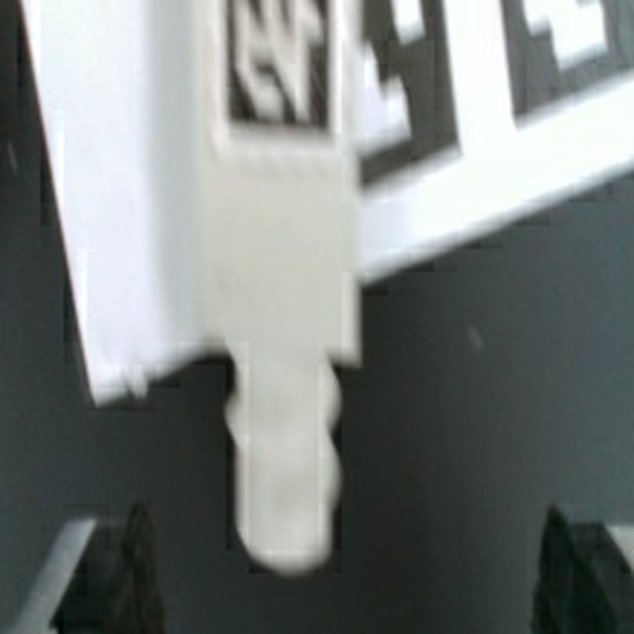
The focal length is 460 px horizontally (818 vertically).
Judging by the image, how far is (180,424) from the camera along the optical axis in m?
0.121

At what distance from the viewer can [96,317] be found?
0.119m

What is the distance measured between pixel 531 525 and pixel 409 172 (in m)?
0.062

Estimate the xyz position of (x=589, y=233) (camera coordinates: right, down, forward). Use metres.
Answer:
(0.068, -0.012, 0.114)

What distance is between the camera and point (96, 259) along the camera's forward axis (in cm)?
11.7

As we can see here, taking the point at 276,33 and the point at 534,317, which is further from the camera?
the point at 534,317

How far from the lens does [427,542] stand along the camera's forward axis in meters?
0.122

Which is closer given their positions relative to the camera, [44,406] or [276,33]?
[276,33]

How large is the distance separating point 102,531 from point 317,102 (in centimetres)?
5.6

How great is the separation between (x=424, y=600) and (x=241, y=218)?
0.078 m

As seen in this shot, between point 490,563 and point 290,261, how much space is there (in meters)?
0.075

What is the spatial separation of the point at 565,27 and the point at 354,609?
0.099m

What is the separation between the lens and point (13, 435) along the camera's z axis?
0.123 m

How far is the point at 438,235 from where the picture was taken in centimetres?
11.5

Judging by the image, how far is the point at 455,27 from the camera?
110mm

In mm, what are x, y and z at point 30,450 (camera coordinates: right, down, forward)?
(-76, 20, 123)

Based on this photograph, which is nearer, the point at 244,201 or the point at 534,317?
the point at 244,201

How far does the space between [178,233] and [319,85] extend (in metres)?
0.049

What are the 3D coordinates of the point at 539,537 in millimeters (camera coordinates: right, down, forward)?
(59, 33, 121)

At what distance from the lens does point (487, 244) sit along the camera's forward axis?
0.378 ft

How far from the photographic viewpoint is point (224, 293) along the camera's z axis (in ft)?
0.290
